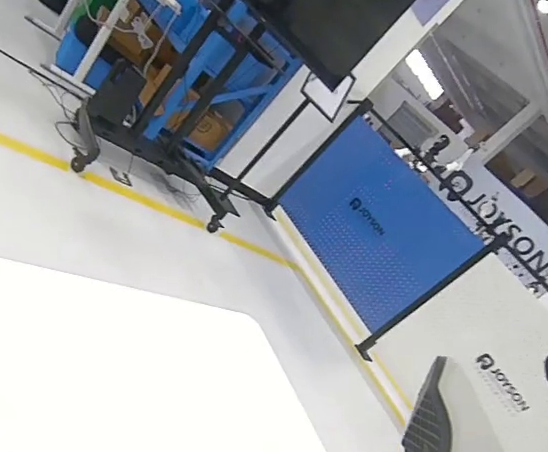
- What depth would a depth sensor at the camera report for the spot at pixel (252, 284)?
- 294 cm
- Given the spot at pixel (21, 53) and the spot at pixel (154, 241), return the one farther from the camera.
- the spot at pixel (21, 53)
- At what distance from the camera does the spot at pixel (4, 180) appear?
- 181 cm
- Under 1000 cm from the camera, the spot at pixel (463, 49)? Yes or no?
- yes
